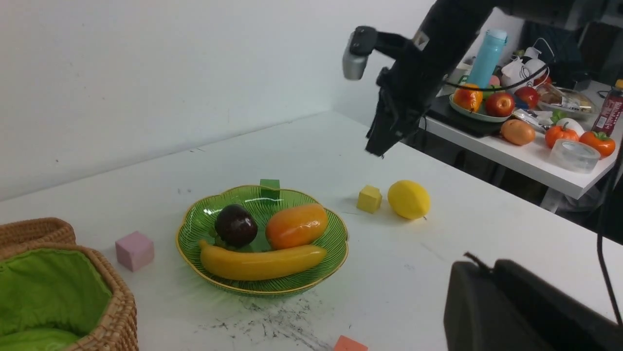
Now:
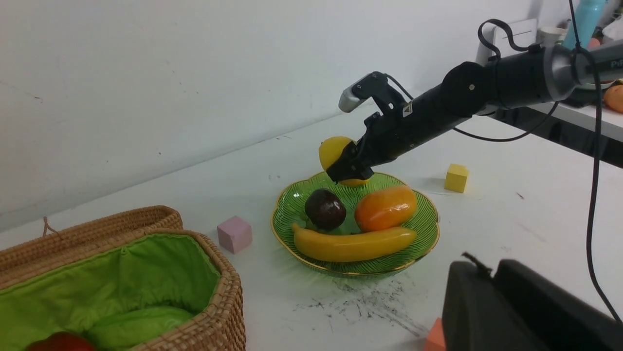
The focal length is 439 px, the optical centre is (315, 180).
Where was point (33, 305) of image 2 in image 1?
out of view
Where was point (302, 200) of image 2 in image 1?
[212, 216]
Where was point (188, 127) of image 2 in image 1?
[91, 134]
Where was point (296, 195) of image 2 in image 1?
[206, 210]
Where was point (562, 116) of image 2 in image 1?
[464, 144]
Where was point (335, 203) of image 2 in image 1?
[246, 219]
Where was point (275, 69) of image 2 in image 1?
[192, 81]
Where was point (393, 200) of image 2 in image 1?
[303, 217]
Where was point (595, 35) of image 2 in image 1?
[495, 73]
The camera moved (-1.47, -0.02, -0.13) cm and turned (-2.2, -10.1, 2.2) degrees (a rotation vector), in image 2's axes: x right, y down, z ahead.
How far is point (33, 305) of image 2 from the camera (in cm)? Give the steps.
Same point in image 1: out of view, so can't triangulate
Depth ~ 43.6 cm
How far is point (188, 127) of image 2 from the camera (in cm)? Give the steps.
Same point in image 1: (91, 134)
Lens distortion: small
Without the rotation = (91, 134) rotated by (2.2, 10.1, -2.2) degrees = (179, 127)
Disparity in x = 179 - 188 = -9 px, too small to triangulate
Depth ~ 80.5 cm
